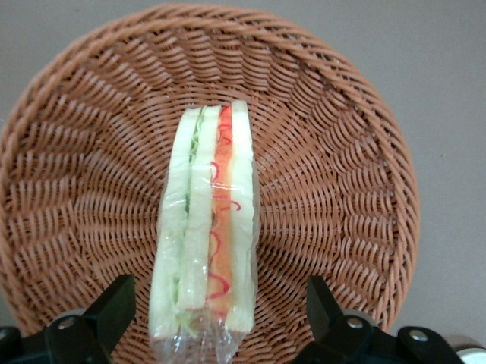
[request] distance from fingertips to the sandwich @ <206, 236>, in cm? Number only.
[reply] 3.4
[request] Along the gripper's own up/down axis, how far is the basket @ <334, 174> from the gripper's pointing line, in cm?
[reply] up: 4.9
[request] The basket @ <334, 174> — how far ahead of the fingertips along the approach axis, in cm? Number only.
[reply] 7.8
[request] Which way must you shift to be aligned with the basket @ <334, 174>: left or right?
[reply] right
